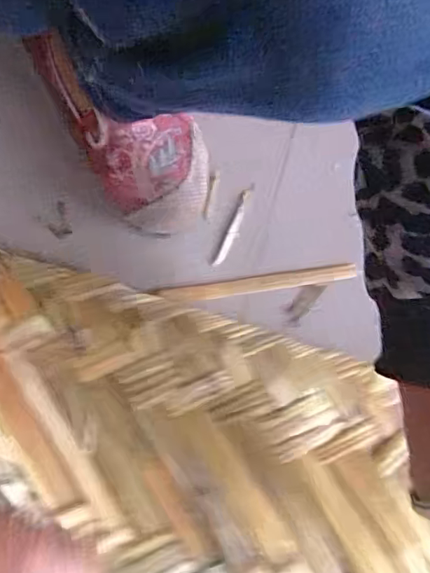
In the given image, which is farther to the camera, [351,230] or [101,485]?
[351,230]

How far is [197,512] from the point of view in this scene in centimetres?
37.4

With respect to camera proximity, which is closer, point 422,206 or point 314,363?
point 422,206

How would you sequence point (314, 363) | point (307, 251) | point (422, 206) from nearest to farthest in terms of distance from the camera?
point (422, 206) < point (314, 363) < point (307, 251)

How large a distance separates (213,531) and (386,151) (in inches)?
10.53

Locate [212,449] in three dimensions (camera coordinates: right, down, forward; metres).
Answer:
(-0.003, 0.111, 0.379)

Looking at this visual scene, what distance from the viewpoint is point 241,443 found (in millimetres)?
383

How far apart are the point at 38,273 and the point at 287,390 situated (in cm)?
20.5

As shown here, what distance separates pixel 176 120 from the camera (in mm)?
437

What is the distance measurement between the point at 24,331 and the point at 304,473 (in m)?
0.22

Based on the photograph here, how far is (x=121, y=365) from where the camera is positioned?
0.38m

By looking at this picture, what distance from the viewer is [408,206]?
0.882 ft

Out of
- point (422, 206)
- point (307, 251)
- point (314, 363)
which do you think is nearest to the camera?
point (422, 206)

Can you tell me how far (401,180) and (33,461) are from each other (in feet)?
0.95

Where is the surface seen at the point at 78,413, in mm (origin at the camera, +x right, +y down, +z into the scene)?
(-95, 86, 367)

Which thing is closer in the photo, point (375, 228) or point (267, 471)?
point (375, 228)

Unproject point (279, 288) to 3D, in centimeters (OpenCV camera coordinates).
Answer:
(5.2, 0.0, 44.8)

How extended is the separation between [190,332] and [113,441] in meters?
0.09

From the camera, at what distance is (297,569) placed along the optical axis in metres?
0.38

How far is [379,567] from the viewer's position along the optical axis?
15.11 inches

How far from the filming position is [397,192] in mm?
273

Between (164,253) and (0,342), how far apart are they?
5.96 inches

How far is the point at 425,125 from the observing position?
0.26 m
